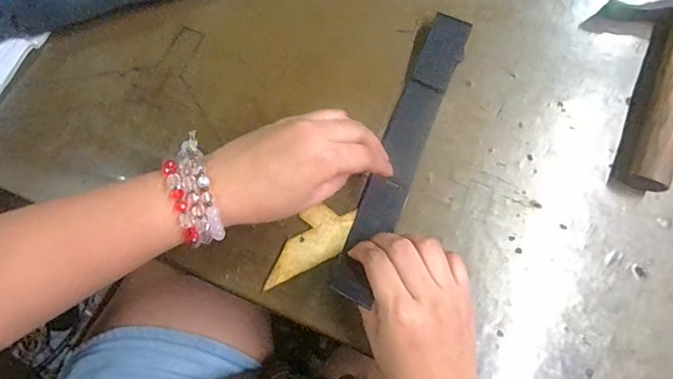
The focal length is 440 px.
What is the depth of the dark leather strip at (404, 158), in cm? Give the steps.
Edges: (451, 17), (346, 298)
Actual size ≈ 24.7 cm
Size in the image = √((451 − 346)² + (298 − 17)²) = 300 px
Distance from the camera = focal length × actual size ÷ size in the image = 440 × 24.7 ÷ 300 = 36.2 cm
